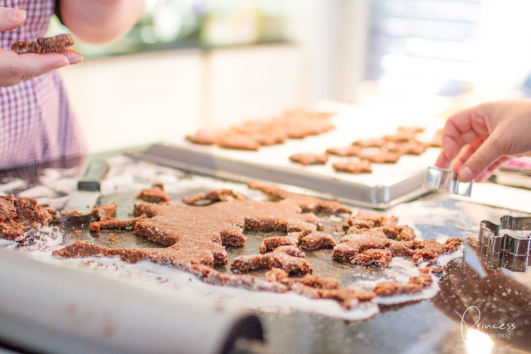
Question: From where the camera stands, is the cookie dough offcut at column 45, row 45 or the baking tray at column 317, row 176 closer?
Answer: the cookie dough offcut

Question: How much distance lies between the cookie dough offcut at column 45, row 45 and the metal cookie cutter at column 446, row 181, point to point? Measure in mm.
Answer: 449 millimeters

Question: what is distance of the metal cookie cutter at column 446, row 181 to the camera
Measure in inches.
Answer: 36.7 inches

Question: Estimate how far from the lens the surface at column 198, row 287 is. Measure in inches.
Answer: 29.1 inches

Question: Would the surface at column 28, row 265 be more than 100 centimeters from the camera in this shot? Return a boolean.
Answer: false

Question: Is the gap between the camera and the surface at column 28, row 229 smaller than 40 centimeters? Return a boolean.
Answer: false

